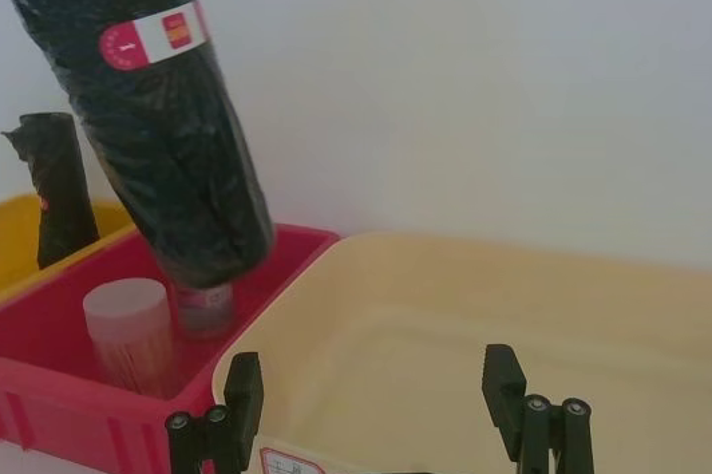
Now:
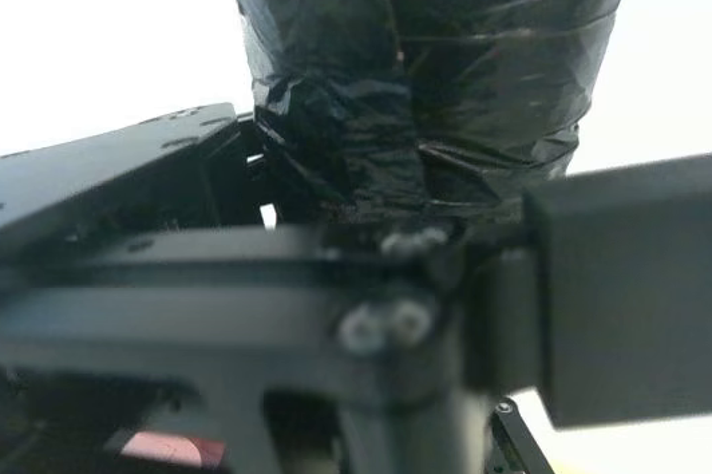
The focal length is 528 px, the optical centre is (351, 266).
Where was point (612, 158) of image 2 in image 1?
out of view
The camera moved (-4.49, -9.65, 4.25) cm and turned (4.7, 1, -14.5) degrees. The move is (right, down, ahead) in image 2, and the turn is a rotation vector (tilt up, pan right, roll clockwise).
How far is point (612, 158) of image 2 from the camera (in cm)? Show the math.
In image 1: out of view, so can't triangulate
Depth by eye: about 31.1 cm
